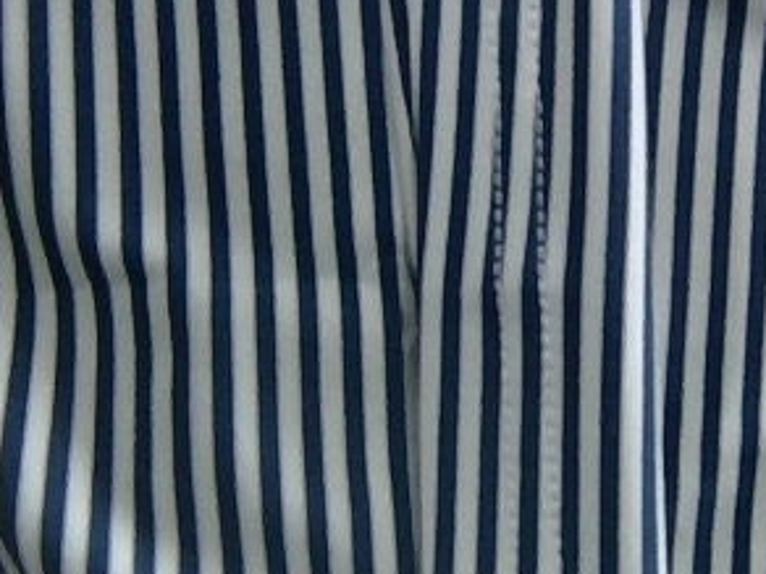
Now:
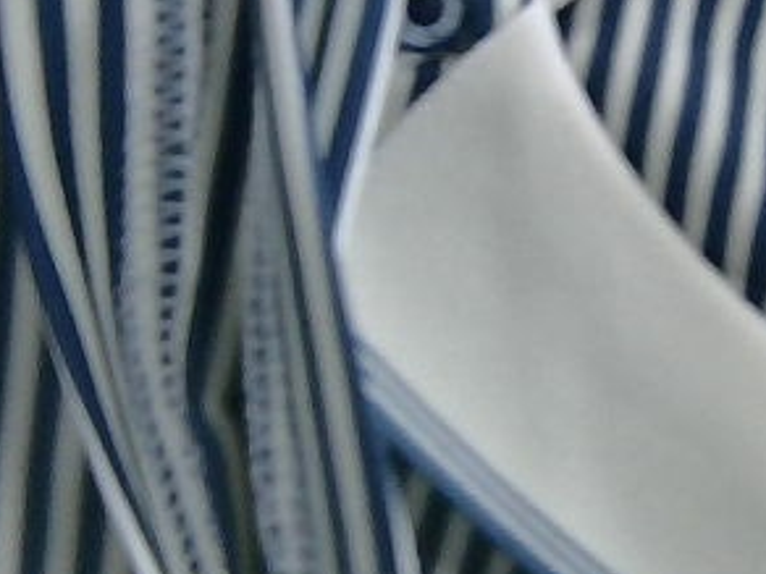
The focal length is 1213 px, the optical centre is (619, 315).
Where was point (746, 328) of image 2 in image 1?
out of view
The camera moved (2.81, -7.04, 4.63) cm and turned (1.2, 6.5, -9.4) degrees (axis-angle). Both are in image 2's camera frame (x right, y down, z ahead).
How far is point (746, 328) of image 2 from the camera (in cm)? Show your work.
Same point in image 1: out of view, so can't triangulate
Estimated depth ≈ 14.8 cm
